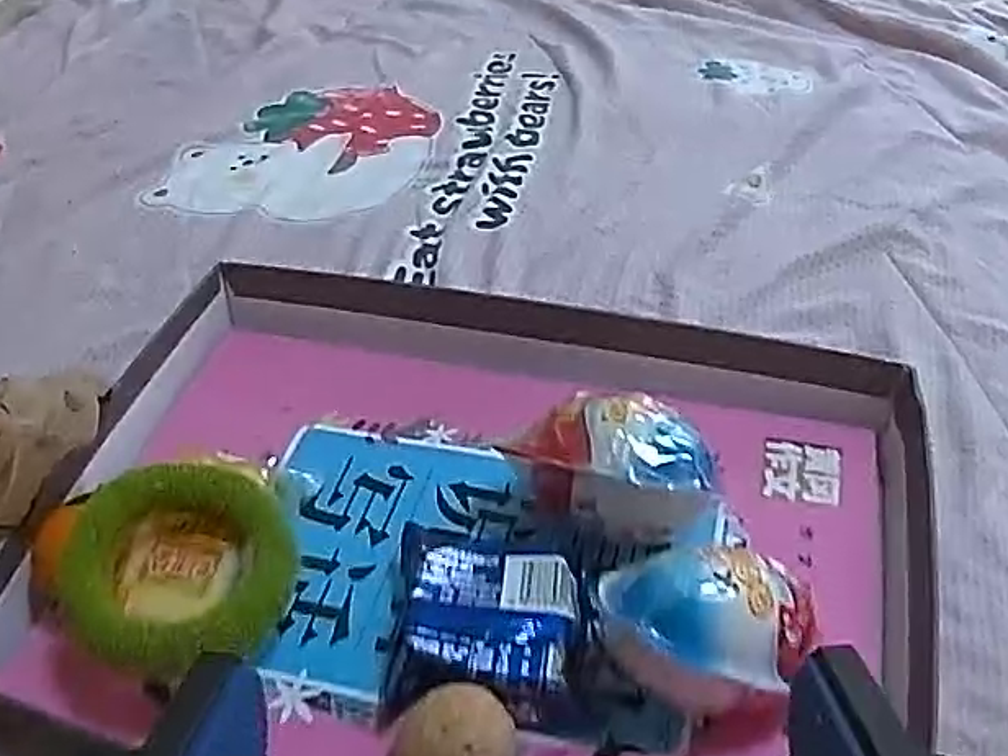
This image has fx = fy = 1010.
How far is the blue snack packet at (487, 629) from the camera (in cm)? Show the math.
True size ≈ 5.4 cm
Opposite edges: (398, 621), (580, 639)
Apparent size = √((580 − 398)² + (639 − 621)²) = 183 px
Depth = focal length × true size ÷ apparent size = 1010 × 5.4 ÷ 183 = 29.8 cm
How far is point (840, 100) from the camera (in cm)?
60.3
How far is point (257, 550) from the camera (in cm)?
29.9
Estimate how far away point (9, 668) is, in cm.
30.0
